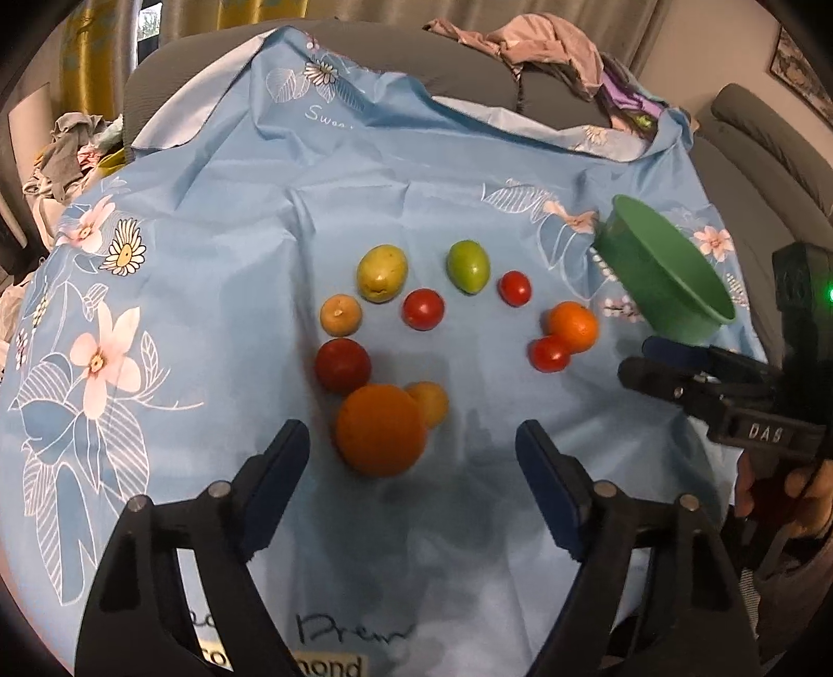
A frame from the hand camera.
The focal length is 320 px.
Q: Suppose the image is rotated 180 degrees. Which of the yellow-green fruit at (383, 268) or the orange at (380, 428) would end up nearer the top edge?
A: the orange
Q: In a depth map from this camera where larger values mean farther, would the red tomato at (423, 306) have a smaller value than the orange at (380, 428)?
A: no
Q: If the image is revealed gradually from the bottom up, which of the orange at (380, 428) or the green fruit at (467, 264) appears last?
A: the green fruit
